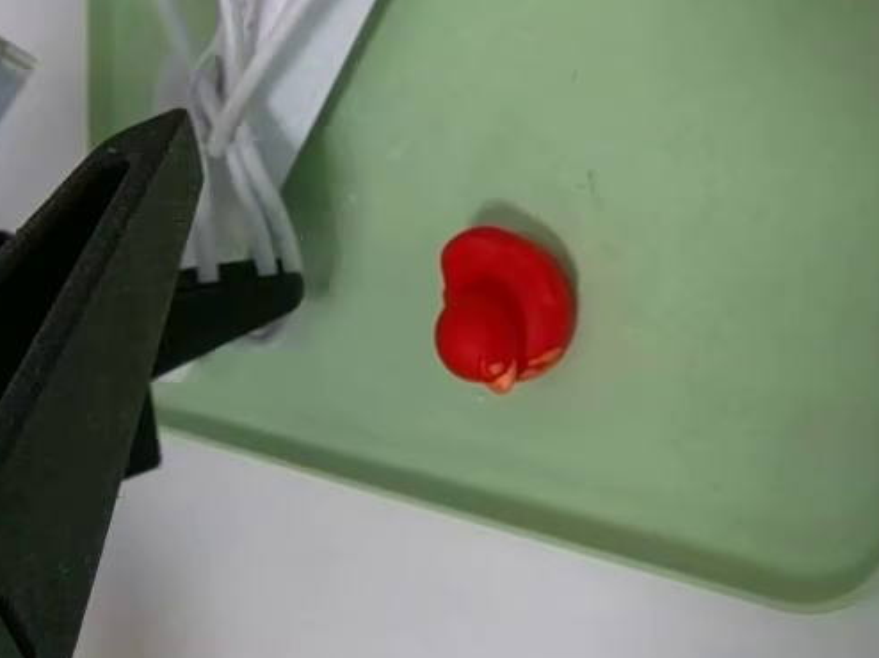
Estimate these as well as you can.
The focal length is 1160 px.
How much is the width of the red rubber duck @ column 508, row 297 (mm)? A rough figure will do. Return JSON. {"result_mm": 40}
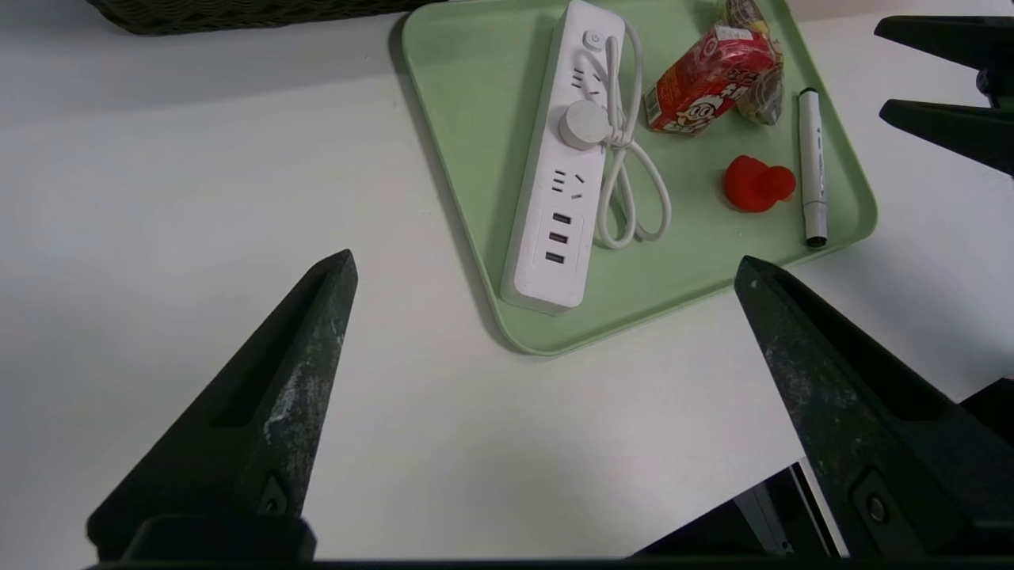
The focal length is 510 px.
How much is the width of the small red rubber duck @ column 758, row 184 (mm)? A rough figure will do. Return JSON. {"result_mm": 51}
